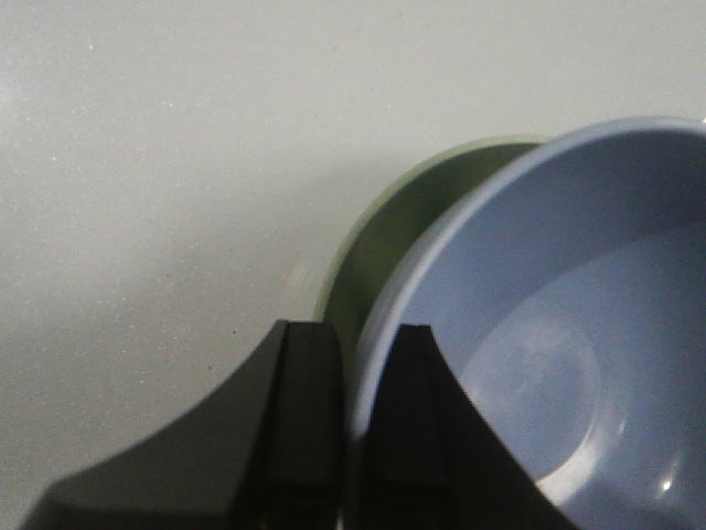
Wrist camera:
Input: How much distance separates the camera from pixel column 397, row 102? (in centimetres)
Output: 21.3 centimetres
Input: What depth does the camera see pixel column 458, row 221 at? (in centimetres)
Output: 11.3 centimetres
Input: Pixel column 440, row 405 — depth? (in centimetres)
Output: 8.8 centimetres
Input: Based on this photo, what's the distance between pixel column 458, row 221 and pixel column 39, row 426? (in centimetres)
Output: 15.0 centimetres
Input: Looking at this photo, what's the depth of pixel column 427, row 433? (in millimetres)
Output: 81 millimetres
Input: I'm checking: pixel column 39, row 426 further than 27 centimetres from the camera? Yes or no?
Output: no
